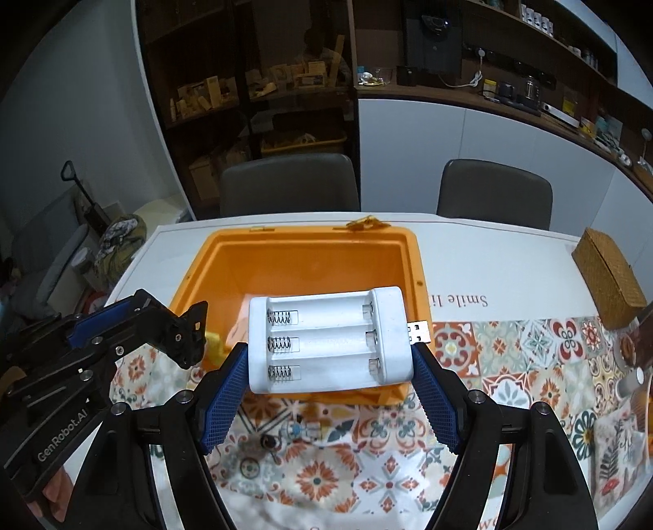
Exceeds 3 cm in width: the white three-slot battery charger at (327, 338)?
yes
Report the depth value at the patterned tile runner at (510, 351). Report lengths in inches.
approx. 13.0 in
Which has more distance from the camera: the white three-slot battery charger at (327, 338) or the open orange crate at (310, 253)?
the open orange crate
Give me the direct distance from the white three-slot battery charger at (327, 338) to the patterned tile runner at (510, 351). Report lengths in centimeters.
approx. 38.1 cm
